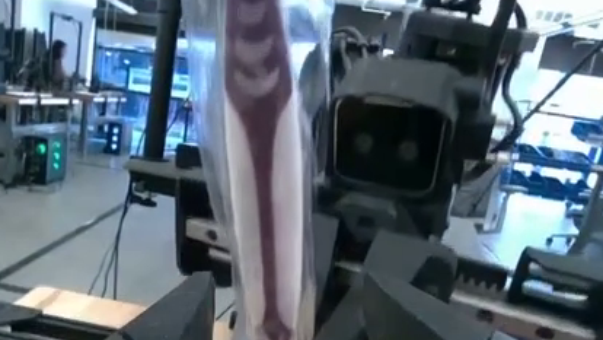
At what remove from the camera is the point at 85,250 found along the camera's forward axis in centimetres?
301.1

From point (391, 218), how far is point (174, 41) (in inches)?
37.03

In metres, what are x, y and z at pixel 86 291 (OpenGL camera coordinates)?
(-1.190, -0.668, -2.446)

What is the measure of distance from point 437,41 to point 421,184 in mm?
75

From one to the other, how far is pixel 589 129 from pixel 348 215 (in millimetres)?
5235

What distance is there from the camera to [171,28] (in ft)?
3.36

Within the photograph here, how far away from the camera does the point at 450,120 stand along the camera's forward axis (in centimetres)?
19.2

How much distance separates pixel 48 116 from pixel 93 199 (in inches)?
45.64

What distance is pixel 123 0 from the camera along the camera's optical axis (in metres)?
5.14

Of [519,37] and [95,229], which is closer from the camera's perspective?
[519,37]

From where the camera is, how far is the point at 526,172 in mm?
4742

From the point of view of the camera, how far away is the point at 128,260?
2.94 m

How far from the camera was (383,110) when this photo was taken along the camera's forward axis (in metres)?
0.20

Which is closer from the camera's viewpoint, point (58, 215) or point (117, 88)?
point (58, 215)

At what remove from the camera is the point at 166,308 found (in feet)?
0.26

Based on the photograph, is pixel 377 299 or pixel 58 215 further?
pixel 58 215

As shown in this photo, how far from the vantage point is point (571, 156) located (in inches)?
185.59

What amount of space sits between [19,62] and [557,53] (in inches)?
207.50

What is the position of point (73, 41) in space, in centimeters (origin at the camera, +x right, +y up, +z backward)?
(-248.6, 140.2, -496.3)

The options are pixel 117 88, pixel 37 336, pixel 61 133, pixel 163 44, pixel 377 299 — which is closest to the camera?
pixel 377 299

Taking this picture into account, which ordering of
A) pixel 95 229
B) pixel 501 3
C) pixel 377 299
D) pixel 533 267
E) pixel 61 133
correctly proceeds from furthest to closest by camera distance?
pixel 61 133
pixel 95 229
pixel 501 3
pixel 533 267
pixel 377 299

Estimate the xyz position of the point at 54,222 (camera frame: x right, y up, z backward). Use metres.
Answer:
(-1.921, -0.403, -3.440)

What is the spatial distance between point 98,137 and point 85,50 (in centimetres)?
95.8
